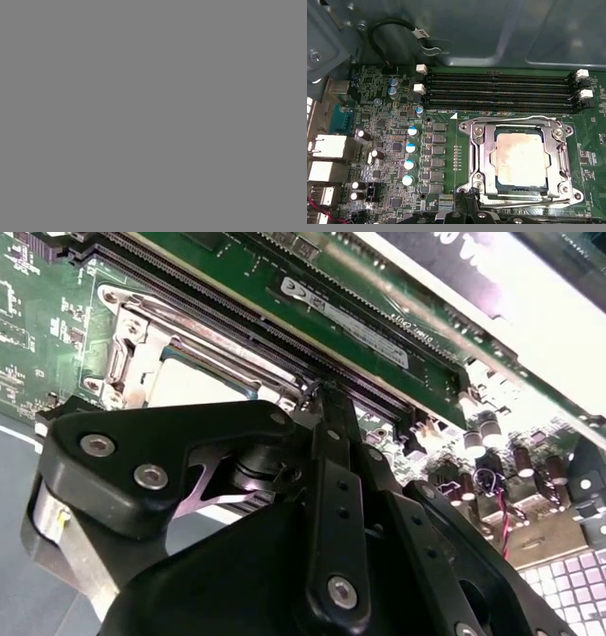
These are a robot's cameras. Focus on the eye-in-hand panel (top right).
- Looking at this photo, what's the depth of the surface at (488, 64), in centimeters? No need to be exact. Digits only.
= 21
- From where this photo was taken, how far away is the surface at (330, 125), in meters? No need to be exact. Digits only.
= 0.18
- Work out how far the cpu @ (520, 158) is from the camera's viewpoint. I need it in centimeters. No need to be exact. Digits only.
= 17
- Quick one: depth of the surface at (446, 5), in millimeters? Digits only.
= 150
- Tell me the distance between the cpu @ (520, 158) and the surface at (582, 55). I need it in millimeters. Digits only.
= 112
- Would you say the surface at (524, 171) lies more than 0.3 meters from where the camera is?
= No.
